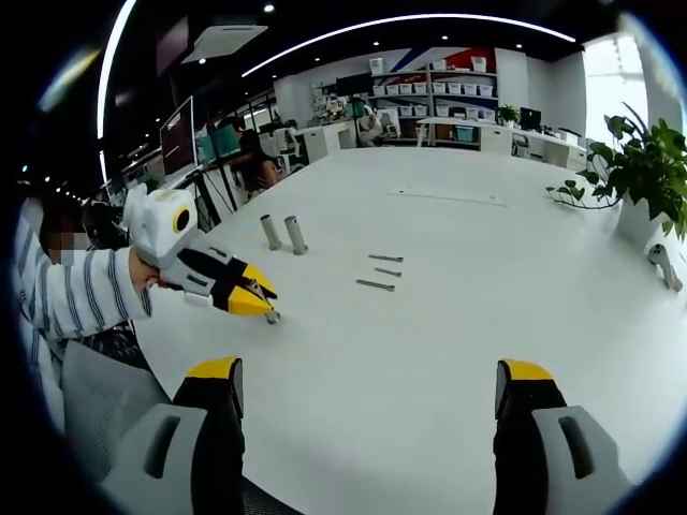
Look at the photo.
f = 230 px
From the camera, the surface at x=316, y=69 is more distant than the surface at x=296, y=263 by 375.0 cm.
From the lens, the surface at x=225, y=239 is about 47.9 cm away.
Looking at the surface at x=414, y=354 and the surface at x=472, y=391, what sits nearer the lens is the surface at x=472, y=391.
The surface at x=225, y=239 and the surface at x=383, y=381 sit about 47.5 cm from each other.
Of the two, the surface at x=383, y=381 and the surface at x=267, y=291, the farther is the surface at x=267, y=291.
